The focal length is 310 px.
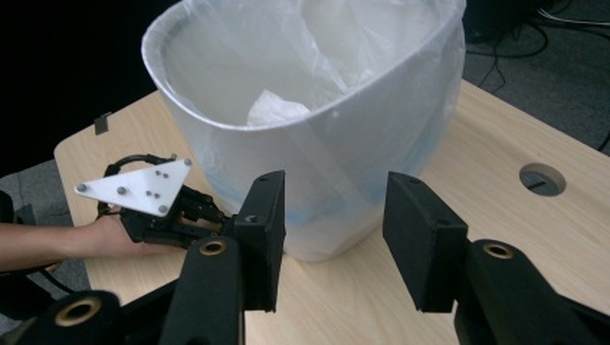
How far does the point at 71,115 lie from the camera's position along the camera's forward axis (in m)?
1.203

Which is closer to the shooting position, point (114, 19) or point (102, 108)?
point (114, 19)

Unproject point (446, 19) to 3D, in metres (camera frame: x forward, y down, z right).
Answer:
(0.185, -0.091, 0.085)

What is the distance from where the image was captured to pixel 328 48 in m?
0.313

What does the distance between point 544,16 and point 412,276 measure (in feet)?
7.161

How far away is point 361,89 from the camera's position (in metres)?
0.163

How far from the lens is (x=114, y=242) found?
0.337m

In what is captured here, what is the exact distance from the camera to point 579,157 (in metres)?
0.393

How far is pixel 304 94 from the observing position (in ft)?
1.060

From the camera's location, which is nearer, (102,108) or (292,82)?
(292,82)

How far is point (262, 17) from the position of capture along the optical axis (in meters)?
0.278

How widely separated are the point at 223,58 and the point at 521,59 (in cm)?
173.6

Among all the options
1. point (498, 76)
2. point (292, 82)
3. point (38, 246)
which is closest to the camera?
point (292, 82)

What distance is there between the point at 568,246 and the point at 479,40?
5.376ft

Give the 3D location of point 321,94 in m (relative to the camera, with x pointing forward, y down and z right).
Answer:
(0.322, -0.080, 0.018)

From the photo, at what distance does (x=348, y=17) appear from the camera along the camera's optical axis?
293mm

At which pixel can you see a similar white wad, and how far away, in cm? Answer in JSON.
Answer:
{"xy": [278, 109], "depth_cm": 30.9}

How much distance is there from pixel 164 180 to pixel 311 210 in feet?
0.474
